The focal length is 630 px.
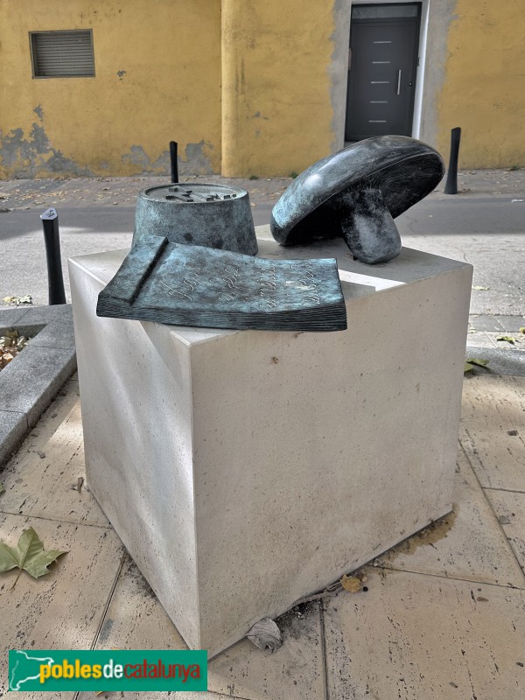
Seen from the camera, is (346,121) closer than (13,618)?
No

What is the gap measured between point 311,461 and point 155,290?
2.41ft

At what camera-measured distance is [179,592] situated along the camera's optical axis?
6.54 feet

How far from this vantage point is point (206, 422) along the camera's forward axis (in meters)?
1.72

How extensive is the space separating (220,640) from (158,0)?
11.0 metres

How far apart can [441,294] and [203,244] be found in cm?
83

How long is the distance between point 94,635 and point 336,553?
0.85 meters

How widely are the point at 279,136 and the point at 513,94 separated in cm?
402

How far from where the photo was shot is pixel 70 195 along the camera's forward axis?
10.3 meters

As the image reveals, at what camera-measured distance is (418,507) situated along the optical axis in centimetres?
246

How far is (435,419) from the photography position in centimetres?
236

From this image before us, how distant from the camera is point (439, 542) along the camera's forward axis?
2.41 m

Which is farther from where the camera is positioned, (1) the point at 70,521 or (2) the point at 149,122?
(2) the point at 149,122

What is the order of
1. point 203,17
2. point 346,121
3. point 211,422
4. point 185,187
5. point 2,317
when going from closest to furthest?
point 211,422
point 185,187
point 2,317
point 203,17
point 346,121

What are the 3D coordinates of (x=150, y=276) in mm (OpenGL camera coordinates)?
(-338, 224, -1904)

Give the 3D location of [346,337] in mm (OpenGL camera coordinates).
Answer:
(257, 39, -1939)

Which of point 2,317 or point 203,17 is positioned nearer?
point 2,317

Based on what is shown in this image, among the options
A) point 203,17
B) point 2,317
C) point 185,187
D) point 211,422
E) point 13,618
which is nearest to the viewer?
point 211,422

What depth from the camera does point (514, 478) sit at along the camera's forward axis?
2.76m

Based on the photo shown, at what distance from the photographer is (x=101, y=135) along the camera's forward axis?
11.5m

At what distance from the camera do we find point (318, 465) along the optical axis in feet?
6.73

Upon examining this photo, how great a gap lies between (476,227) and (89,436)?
19.8 ft

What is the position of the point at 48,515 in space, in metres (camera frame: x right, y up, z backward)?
(-0.86, -0.67, -2.54)
